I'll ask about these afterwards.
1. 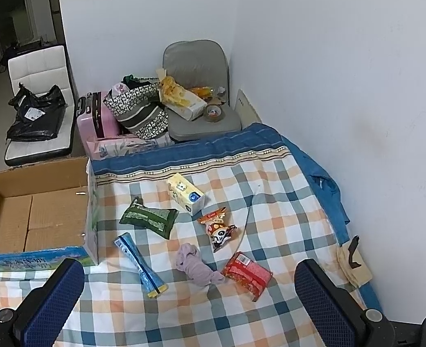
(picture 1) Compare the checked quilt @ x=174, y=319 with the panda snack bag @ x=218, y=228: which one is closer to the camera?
checked quilt
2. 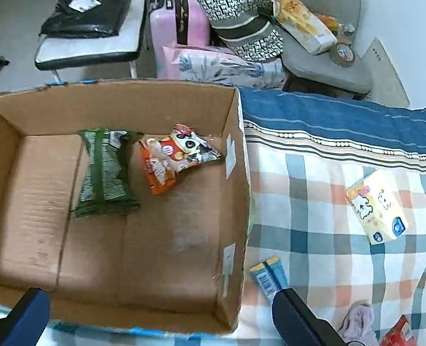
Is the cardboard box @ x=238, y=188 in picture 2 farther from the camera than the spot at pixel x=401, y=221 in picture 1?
Nope
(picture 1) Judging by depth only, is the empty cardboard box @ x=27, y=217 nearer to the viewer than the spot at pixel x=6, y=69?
Yep
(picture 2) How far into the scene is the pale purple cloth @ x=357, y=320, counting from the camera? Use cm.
28.5
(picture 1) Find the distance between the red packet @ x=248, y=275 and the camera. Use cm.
52.6
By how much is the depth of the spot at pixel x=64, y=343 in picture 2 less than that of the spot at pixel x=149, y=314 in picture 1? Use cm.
21.0
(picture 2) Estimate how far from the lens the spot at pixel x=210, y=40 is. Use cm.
102.1
